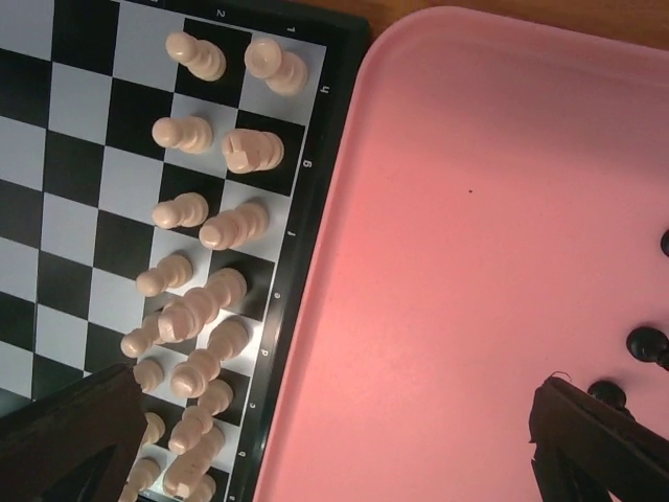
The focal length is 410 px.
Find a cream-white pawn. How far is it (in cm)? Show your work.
Pixel: (201, 56)
Edge pixels: (166, 41), (225, 71)
Apparent size = √((225 - 166)² + (71 - 41)²) = 66 px
True size ≈ 2.8 cm
Depth = focal length · true size / apparent size = 410 · 2.8 / 66 = 17.4 cm
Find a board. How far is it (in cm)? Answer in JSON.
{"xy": [89, 73], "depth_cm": 18.9}
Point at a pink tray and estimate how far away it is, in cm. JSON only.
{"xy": [491, 260], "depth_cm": 18.8}
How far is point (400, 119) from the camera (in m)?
0.181
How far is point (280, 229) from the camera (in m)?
0.188
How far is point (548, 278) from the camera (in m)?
0.185
